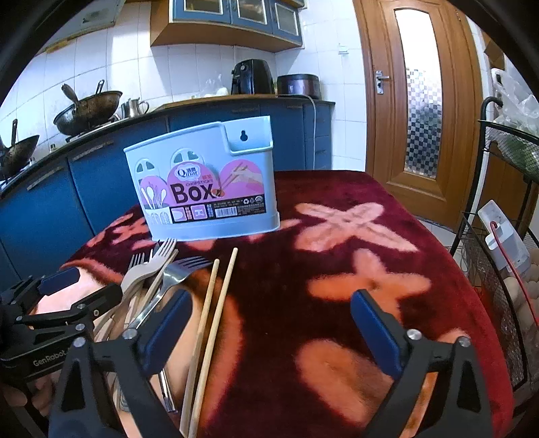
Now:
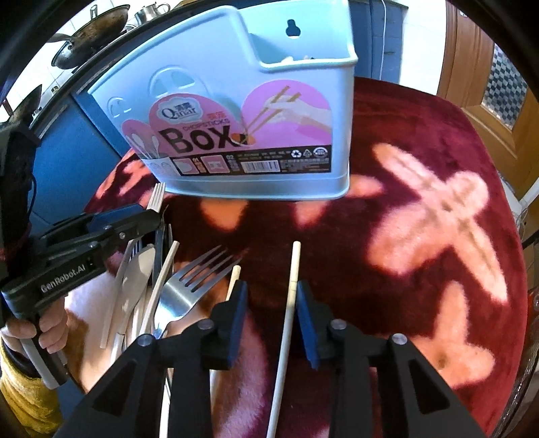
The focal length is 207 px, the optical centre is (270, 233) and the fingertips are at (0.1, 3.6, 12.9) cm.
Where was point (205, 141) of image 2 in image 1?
[196, 194]
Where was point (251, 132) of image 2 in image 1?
[223, 188]
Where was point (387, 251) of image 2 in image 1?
[307, 243]
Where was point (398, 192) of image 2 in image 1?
[311, 221]
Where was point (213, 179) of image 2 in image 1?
[195, 224]
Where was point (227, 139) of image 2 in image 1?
[209, 193]
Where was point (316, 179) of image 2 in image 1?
[258, 218]
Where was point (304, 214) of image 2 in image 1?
[253, 237]
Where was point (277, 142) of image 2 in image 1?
[236, 194]
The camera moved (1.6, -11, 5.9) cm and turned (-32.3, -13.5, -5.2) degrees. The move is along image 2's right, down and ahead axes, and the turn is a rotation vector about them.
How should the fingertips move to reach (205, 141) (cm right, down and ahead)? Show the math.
Same point in image 1: (196, 194)
Lens distortion: significant, but it mostly cancels in the depth
Corrected for the turn = (196, 194) rotated by (32.3, 13.5, 5.2) degrees = (245, 41)
Shift in y = 41 - 141 = -100 px
Pixels from centre = 41 - 233 = -192 px
Depth = (focal length * move down - pixels from centre * move ahead) / shift = (207 * (-11) - (-192) * 5.9) / (-100) = (-2277 - (-1132.8)) / (-100) = -1144.2 / (-100) = 11.4 cm
Right of the camera: about -4.0 cm
Down from the camera: about -5.7 cm
From the fingertips = (right, down, depth) - fingertips = (-4.0, -5.7, 11.4) - (0.1, 3.6, 12.9) = (-4.1, -9.3, -1.5) cm
If I closed now, would that point be between the fingertips? no
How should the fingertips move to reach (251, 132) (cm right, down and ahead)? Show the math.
Same point in image 1: (223, 188)
Lens distortion: small
Corrected for the turn = (223, 188) rotated by (32.3, 13.5, 5.2) degrees = (278, 29)
Shift in y = 29 - 132 = -103 px
Pixels from centre = 29 - 233 = -204 px
Depth = (focal length * move down - pixels from centre * move ahead) / shift = (207 * (-11) - (-204) * 5.9) / (-103) = (-2277 - (-1203.6)) / (-103) = -1073.4 / (-103) = 10.4 cm
Right of the camera: about -1.0 cm
Down from the camera: about -5.5 cm
From the fingertips = (right, down, depth) - fingertips = (-1.0, -5.5, 10.4) - (0.1, 3.6, 12.9) = (-1.1, -9.1, -2.5) cm
If I closed now, would that point be between the fingertips? no
